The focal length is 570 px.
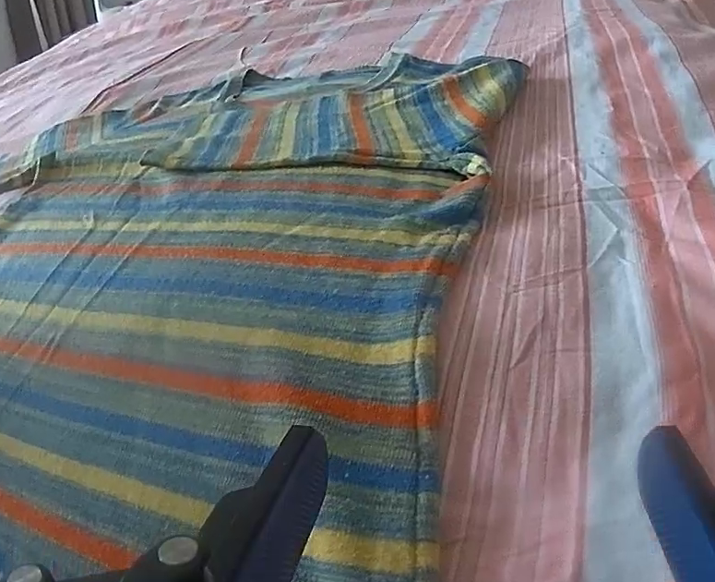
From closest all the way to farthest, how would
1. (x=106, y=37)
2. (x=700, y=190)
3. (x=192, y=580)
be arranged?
(x=192, y=580) → (x=700, y=190) → (x=106, y=37)

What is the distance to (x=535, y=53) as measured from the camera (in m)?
0.482

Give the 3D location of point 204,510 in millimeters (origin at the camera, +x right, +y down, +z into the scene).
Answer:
(-53, 70, 172)

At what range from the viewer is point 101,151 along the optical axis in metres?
0.426

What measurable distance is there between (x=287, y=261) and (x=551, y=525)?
169 millimetres

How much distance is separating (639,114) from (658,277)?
0.614ft

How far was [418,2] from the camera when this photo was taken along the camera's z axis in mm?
774

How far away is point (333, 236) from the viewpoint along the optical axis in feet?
0.930

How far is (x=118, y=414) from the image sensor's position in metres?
0.209

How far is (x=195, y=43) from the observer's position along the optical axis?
0.750m

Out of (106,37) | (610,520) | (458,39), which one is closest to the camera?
(610,520)

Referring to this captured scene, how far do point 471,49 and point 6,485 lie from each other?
21.03 inches

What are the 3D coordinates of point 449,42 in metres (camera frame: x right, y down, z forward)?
(0.091, -0.271, 0.570)

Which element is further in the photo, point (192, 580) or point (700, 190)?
point (700, 190)

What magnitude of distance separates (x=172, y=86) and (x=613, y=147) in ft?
1.573

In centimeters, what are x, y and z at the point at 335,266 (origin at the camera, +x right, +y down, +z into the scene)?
(-1.0, -1.1, 26.1)

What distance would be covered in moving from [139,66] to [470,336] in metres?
0.657

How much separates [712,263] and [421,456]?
166 millimetres

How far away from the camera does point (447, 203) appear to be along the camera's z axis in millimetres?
291

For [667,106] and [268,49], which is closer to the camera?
[667,106]

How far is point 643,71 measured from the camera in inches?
16.04

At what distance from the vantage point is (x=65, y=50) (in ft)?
3.385

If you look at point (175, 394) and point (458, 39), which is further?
point (458, 39)
